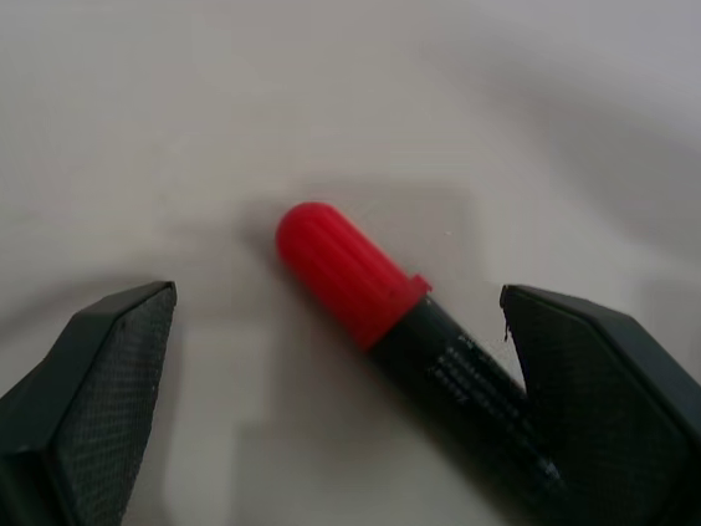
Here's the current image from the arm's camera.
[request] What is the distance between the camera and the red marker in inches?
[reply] 3.7 inches.
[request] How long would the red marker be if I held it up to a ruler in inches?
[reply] 2.9 inches.
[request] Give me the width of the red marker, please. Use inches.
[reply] 0.7 inches.
